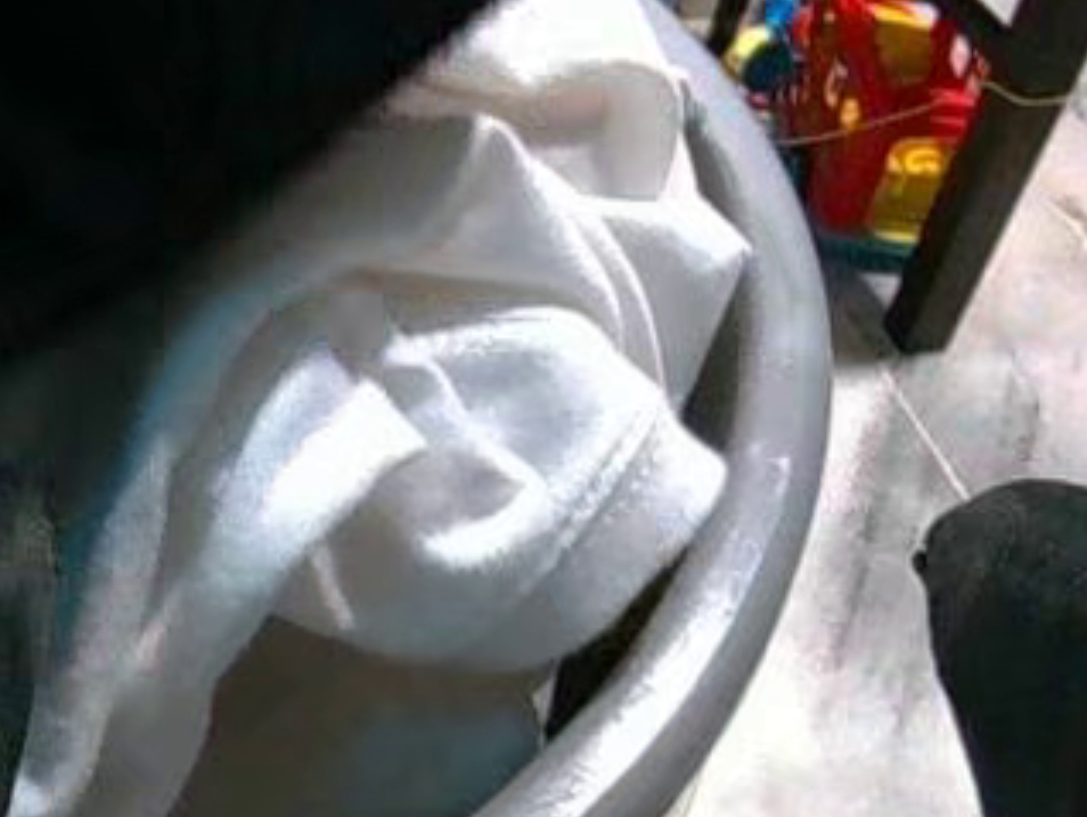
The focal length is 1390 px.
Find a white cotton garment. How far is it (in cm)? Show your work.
Position in the image: (408, 446)
Opposite edges: (161, 311), (475, 672)
Apparent size = √((475 − 161)² + (672 − 311)²) = 478 px
Real size ≈ 5.3 cm
Distance from the camera = focal length × real size ÷ apparent size = 1390 × 5.3 ÷ 478 = 15.4 cm
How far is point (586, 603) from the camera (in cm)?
15.8
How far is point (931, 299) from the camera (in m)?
0.999
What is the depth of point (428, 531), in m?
0.147
